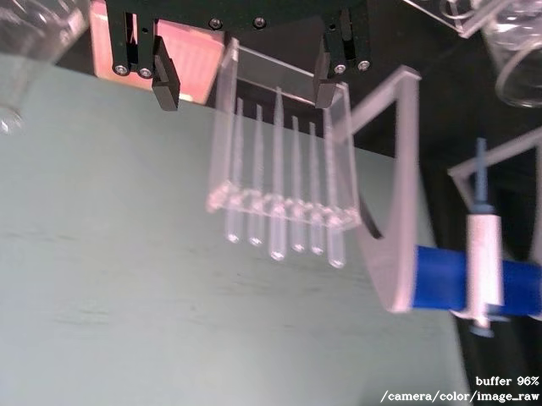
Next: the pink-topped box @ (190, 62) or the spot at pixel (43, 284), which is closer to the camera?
pink-topped box @ (190, 62)

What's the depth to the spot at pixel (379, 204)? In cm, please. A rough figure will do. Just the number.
95

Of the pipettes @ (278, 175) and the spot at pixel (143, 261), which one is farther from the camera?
spot at pixel (143, 261)

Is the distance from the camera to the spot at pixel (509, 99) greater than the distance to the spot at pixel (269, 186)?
no

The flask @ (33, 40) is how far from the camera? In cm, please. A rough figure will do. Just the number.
27

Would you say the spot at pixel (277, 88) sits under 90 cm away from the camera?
yes

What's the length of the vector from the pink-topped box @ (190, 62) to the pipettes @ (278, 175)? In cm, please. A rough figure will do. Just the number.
14

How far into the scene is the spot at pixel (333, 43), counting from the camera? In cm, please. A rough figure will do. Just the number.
13

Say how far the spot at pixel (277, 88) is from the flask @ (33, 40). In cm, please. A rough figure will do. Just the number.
25

